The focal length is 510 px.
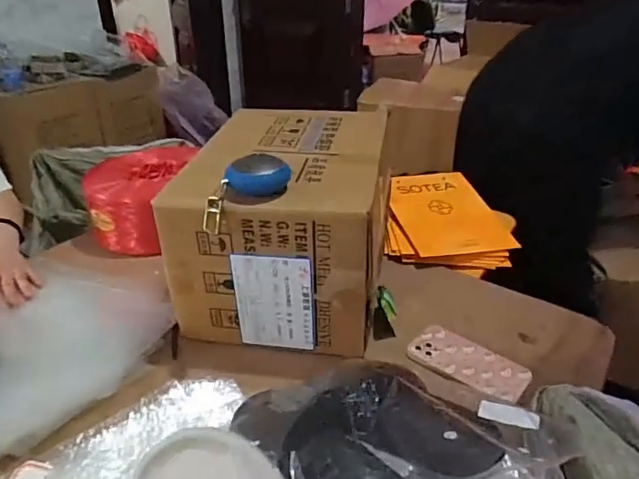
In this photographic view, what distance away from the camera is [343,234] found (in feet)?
2.057

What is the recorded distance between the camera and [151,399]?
59.0cm

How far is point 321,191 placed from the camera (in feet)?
2.149

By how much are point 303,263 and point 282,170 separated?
0.397 ft

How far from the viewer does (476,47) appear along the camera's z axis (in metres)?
2.346

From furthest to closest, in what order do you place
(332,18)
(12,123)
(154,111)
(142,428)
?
(332,18) → (154,111) → (12,123) → (142,428)

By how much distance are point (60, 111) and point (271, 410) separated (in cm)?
201.1

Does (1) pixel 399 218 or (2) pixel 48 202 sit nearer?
(1) pixel 399 218

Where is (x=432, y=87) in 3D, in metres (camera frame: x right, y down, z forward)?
(0.439, -0.589, 1.987)

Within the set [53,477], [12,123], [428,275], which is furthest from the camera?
[12,123]

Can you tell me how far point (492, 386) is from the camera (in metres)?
0.671

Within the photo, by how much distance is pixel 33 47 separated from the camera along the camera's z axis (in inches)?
85.79

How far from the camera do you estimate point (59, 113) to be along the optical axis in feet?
6.968

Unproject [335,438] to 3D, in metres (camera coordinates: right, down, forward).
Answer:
(0.016, 0.194, 0.502)

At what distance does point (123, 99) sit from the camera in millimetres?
2247

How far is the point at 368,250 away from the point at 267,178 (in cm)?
15.4

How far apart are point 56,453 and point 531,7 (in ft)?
7.317

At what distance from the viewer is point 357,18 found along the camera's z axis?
8.630 feet

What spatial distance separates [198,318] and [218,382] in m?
0.140

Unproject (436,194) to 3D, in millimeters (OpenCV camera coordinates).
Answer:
(236, -91, 1036)

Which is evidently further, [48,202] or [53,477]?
[48,202]

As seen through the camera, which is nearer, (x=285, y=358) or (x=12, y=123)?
(x=285, y=358)

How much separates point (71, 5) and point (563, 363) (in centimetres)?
240.9
